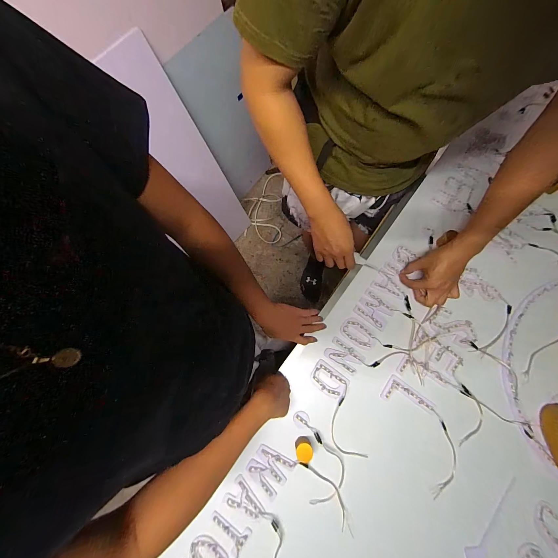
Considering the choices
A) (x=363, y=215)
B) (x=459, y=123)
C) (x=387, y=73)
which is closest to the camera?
(x=387, y=73)

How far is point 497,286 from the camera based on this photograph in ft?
1.998

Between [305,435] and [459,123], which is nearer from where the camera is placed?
[459,123]

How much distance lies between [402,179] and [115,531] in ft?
2.493

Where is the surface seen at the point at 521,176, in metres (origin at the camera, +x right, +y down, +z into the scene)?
(0.419, -0.177, 0.437)

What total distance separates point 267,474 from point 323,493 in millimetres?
118

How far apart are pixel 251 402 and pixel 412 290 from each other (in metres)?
0.447

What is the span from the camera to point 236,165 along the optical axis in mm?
1660

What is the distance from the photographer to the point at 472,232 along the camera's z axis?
0.501 meters

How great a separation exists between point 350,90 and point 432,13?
138 millimetres

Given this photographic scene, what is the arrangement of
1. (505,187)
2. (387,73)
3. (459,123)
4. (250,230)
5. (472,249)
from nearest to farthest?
(387,73) < (459,123) < (505,187) < (472,249) < (250,230)

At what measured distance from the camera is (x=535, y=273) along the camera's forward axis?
0.616 m

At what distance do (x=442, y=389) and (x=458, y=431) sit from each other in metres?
0.082

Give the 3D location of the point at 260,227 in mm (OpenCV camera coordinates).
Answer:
(-112, -314, 1535)

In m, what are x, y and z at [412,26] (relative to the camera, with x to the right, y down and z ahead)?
(0.152, -0.287, 0.288)

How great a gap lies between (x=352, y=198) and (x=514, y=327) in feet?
1.575

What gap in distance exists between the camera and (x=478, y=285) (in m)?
0.608

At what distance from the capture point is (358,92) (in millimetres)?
388

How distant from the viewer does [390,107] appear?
380 millimetres

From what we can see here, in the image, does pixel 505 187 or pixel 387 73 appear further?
pixel 505 187

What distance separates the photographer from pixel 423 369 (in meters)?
0.564

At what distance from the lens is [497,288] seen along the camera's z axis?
607 millimetres
